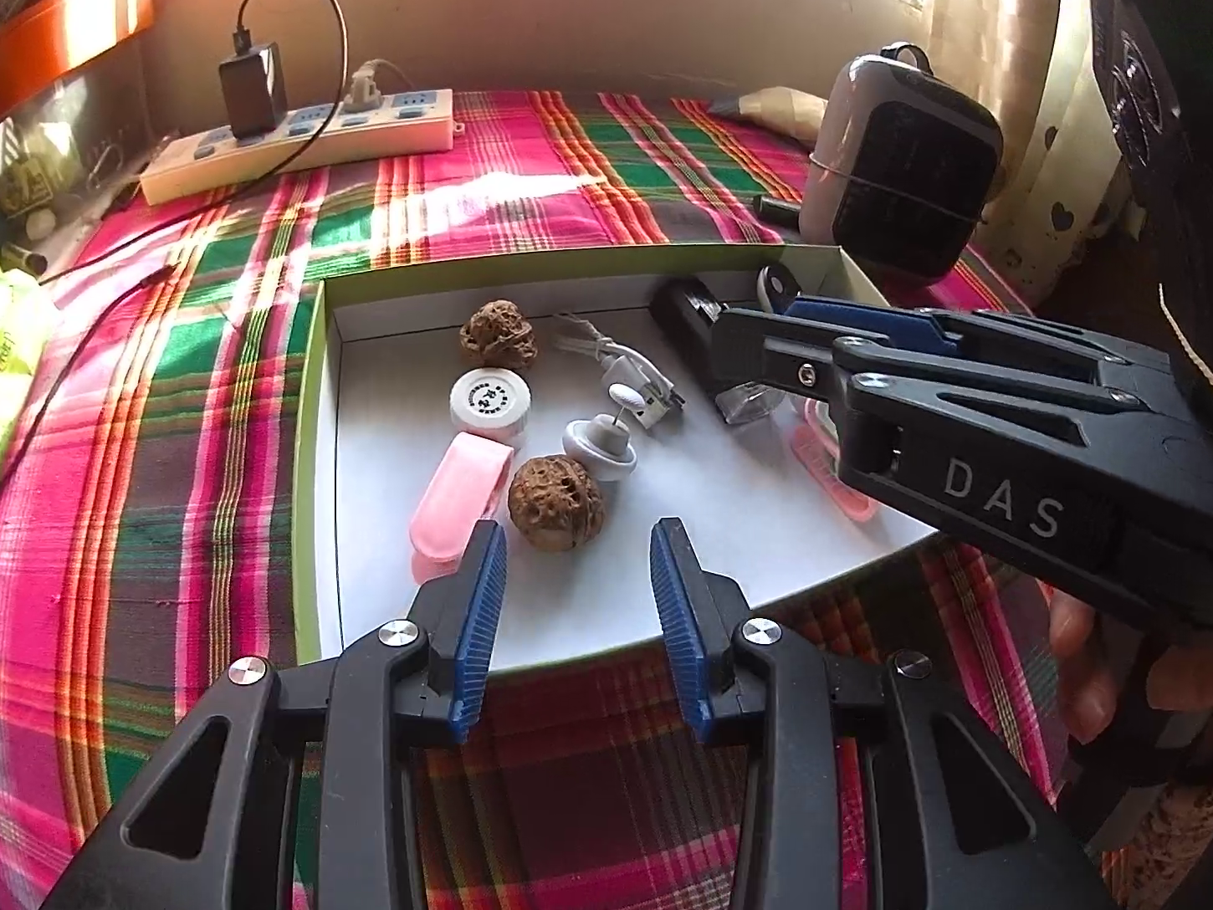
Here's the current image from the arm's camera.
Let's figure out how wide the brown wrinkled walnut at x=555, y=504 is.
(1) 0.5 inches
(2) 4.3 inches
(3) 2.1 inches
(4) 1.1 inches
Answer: 4
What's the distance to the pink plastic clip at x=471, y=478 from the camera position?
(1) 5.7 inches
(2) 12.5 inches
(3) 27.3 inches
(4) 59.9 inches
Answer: 1
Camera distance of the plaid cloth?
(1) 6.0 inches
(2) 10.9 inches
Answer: 1
